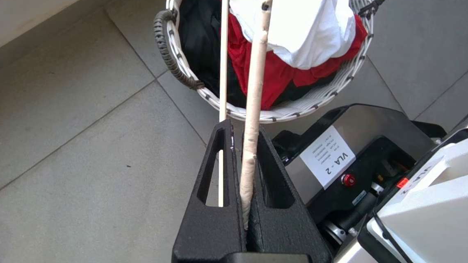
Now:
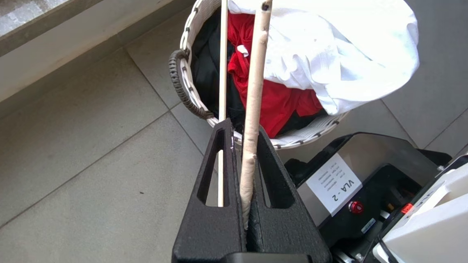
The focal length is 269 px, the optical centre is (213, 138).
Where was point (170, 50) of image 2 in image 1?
[155, 11]
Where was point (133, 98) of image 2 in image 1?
[115, 65]
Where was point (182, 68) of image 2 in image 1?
[169, 32]
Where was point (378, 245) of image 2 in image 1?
[372, 220]
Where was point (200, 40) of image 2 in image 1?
[189, 0]
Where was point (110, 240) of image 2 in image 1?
[97, 214]
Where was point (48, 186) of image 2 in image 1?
[28, 161]
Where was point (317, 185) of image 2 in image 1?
[311, 159]
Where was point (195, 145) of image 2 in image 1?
[184, 116]
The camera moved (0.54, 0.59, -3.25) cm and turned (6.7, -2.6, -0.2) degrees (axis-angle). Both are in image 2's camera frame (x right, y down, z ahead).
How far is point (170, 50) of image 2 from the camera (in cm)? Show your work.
In image 1: (155, 11)
Lens distortion: small
With the camera's turn undone = (155, 11) rotated by (-6.7, 2.6, 0.2) degrees = (170, 48)
Shift in y = 48 - 50 = -2 px, too small to triangulate
Estimated depth ≈ 80.5 cm
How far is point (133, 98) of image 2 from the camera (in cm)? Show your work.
In image 1: (115, 65)
Lens distortion: small
With the camera's turn undone = (115, 65) rotated by (-6.7, 2.6, 0.2) degrees = (131, 98)
Shift in x = 131 - 133 = -2 px, too small to triangulate
Estimated depth ≈ 77.4 cm
